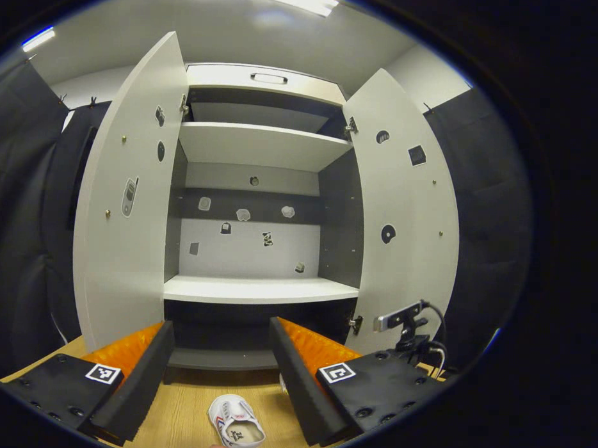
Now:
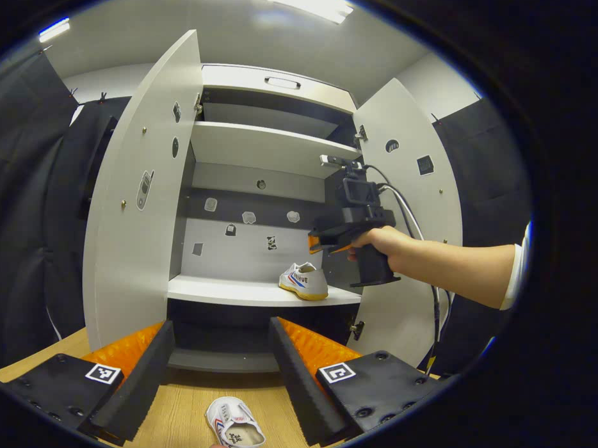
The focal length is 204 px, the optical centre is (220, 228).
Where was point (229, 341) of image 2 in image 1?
[229, 339]
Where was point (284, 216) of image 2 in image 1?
[279, 212]
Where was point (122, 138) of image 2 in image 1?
[101, 148]
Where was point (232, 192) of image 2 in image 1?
[225, 190]
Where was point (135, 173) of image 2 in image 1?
[118, 181]
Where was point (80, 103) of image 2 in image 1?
[70, 109]
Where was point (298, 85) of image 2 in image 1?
[284, 80]
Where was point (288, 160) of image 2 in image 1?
[279, 156]
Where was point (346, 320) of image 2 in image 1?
[345, 315]
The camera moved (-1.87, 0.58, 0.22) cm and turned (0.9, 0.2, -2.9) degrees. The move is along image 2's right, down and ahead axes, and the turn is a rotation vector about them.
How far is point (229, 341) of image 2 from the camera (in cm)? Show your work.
In image 1: (229, 339)
Lens distortion: too large to triangulate
Depth ≈ 50.2 cm
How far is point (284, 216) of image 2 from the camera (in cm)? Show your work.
In image 1: (279, 212)
Lens distortion: small
With the camera's turn undone = (279, 212) rotated by (-0.9, -0.2, 2.9) degrees = (279, 218)
Parallax in x = 279 - 284 = -5 px, too small to triangulate
Depth ≈ 70.0 cm
